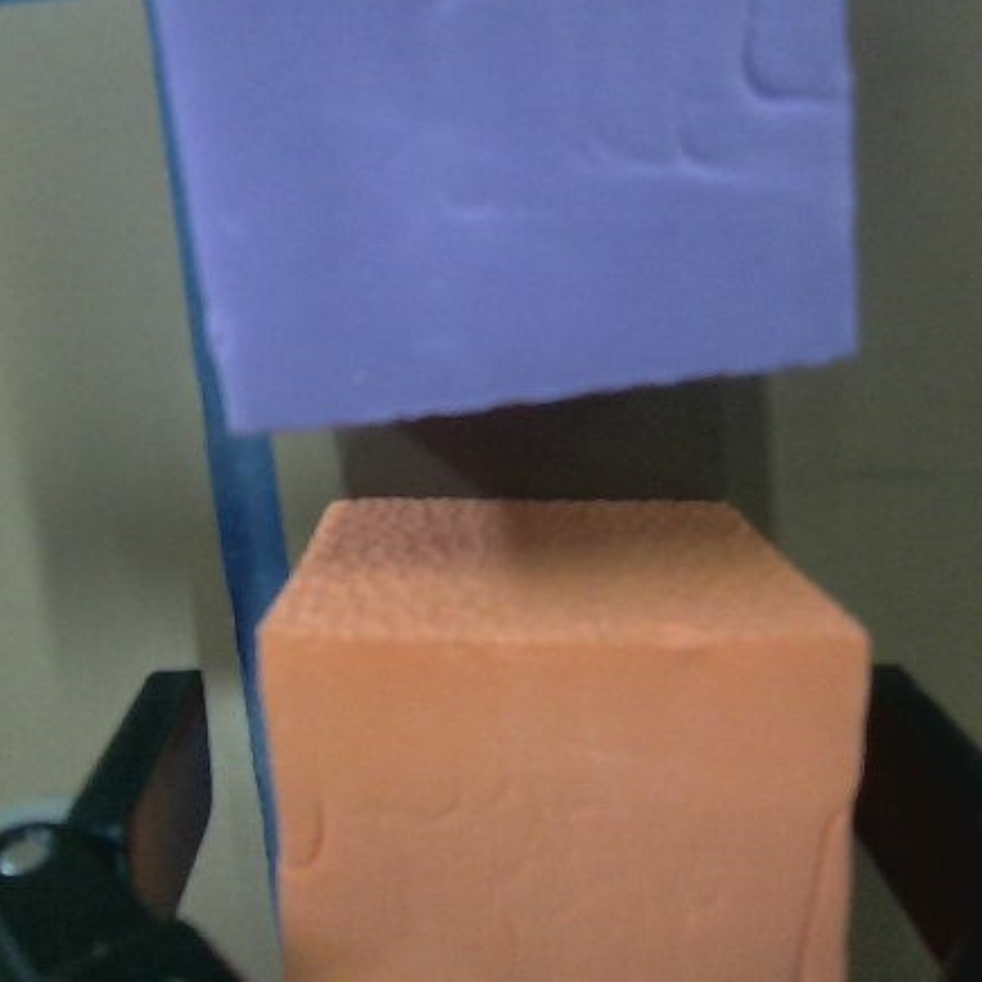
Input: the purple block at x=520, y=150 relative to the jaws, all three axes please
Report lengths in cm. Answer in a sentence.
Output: I can touch the purple block at x=520, y=150 with my fingertips by moving 0 cm to the left, 8 cm up and 5 cm back.
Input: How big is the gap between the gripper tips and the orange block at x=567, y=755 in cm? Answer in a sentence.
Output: From the fingertips, the distance to the orange block at x=567, y=755 comes to 5 cm.
